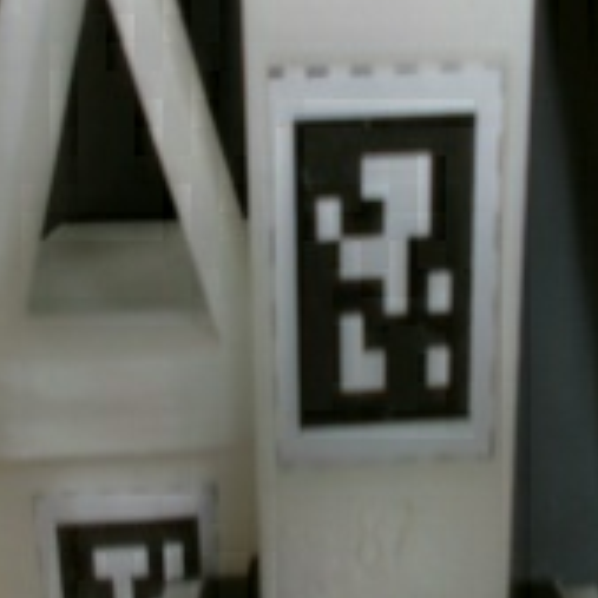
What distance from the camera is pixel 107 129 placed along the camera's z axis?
6.78 inches

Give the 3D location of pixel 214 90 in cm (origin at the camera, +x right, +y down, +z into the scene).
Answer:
(-2.5, -3.5, 17.0)

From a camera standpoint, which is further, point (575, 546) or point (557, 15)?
point (575, 546)

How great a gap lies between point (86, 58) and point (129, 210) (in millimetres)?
27

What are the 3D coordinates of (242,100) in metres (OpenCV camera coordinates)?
(-0.017, -0.033, 0.169)

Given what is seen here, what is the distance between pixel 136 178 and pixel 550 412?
0.458ft

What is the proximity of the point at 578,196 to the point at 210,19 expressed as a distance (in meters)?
0.12

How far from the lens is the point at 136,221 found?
0.17 metres

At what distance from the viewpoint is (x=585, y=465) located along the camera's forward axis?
0.604ft

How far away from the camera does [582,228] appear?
173mm

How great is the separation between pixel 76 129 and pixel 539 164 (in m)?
0.14

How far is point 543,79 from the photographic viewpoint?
6.55 inches

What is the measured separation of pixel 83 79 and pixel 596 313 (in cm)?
16.4

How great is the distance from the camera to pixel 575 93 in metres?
0.17

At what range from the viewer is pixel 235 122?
170mm

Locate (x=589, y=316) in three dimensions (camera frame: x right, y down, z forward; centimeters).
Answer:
(9.4, 0.3, 17.7)

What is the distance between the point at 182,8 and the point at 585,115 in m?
0.12

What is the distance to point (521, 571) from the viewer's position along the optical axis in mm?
190

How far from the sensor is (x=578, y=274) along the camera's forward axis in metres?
0.17
